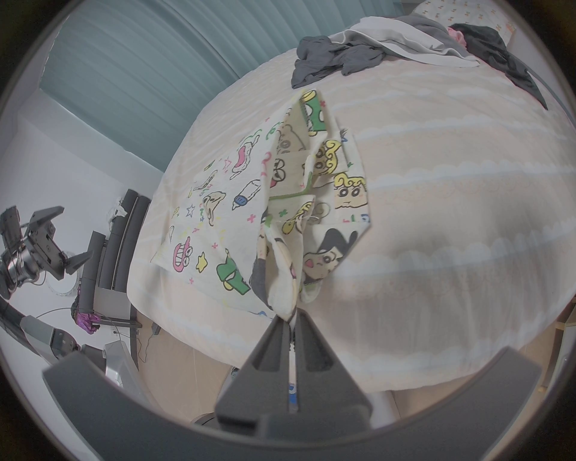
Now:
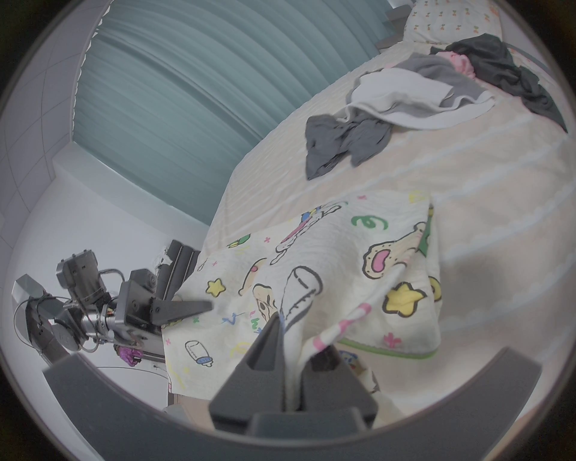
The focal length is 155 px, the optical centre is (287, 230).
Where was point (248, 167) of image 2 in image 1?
[221, 100]
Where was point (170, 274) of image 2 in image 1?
[125, 227]
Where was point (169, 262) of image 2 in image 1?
[124, 214]
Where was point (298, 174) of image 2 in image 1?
[281, 88]
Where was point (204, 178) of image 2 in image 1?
[169, 119]
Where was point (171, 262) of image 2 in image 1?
[126, 213]
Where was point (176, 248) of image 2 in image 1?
[132, 199]
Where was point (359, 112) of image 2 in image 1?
[355, 38]
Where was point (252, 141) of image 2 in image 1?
[228, 80]
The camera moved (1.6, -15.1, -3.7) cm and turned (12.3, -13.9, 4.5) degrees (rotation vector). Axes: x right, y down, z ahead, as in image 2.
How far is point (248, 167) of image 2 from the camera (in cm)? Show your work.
In image 1: (221, 100)
Lens distortion: too large to triangulate
Depth by eye ≈ 96.6 cm
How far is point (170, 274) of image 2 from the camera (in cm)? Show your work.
In image 1: (125, 227)
Lens distortion: too large to triangulate
Depth by eye ≈ 169.8 cm
